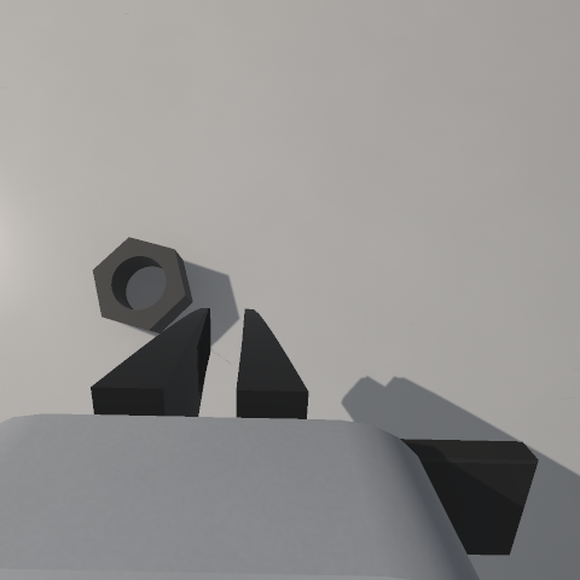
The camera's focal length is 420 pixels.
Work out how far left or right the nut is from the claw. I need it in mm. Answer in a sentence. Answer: The lateral shift required before the jaws line up with the nut is 54 mm to the left.
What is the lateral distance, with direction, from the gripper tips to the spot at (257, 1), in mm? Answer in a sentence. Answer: The horizontal offset in the image from the tool tip to the spot at (257, 1) is 10 mm to the right.
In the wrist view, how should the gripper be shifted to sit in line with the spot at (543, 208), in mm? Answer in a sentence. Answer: Aligning the claw with the spot at (543, 208) in the end effector's frame takes 156 mm to the right and 32 mm up.
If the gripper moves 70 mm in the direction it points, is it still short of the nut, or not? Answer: Nope.
